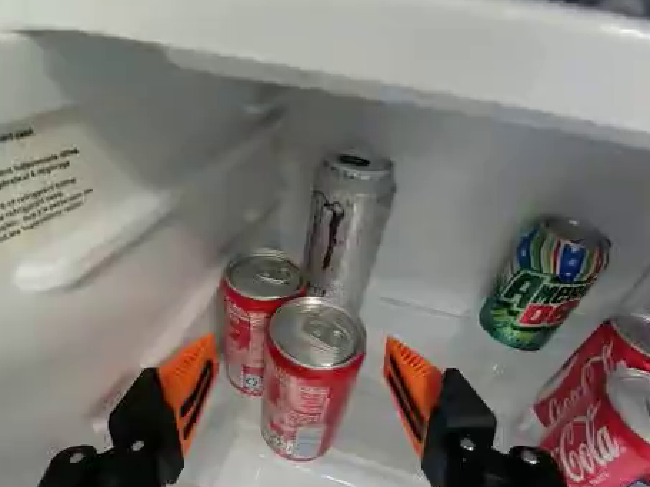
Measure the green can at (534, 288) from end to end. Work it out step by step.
Physical span ≈ 12.6 cm
Edge pixels: (498, 339), (582, 223)
Span in pixels = √((582 - 498)² + (339 - 223)²) = 143 px
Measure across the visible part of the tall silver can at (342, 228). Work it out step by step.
Physical span ≈ 6.2 cm
Edge pixels: (309, 220), (381, 238)
Span in pixels = √((381 - 309)² + (238 - 220)²) = 74 px
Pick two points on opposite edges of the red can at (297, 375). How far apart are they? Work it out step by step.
Physical span ≈ 5.1 cm
Edge pixels: (265, 364), (348, 394)
Span in pixels = √((348 - 265)² + (394 - 364)²) = 88 px
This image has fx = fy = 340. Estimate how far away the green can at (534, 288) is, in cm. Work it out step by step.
Depth = focal length × physical span / span in pixels = 340 × 12.6 / 143 = 30.0 cm
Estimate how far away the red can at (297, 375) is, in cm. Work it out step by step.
Depth = focal length × physical span / span in pixels = 340 × 5.1 / 88 = 19.7 cm
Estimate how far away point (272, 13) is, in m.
0.064
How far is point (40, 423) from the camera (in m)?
0.128
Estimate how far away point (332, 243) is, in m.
0.276
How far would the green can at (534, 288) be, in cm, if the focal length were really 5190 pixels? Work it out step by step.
Depth = focal length × physical span / span in pixels = 5190 × 12.6 / 143 = 457.3 cm
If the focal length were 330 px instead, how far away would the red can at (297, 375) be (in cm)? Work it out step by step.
Depth = focal length × physical span / span in pixels = 330 × 5.1 / 88 = 19.1 cm
